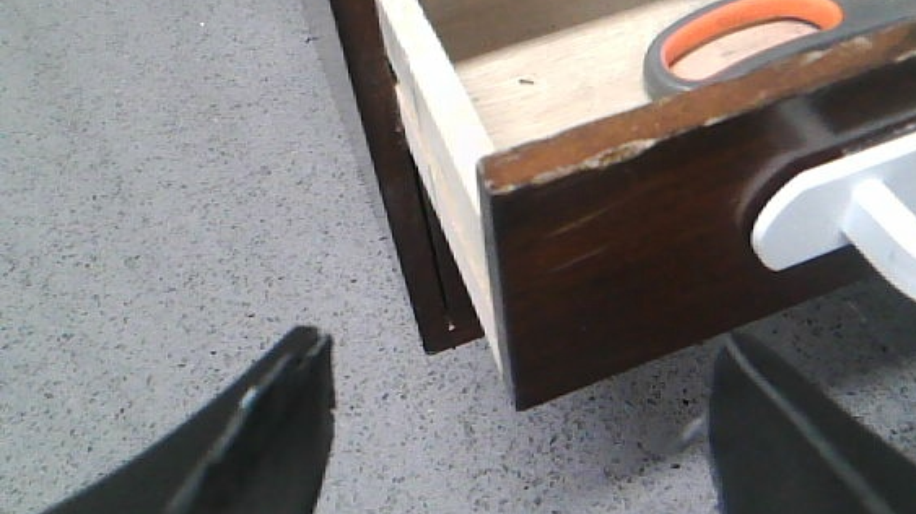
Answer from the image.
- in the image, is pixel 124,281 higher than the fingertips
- Yes.
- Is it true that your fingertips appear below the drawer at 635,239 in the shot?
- Yes.
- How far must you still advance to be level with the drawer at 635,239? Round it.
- Approximately 4 centimetres.
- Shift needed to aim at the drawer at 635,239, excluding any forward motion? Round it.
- 2 centimetres right; 0 centimetres up.
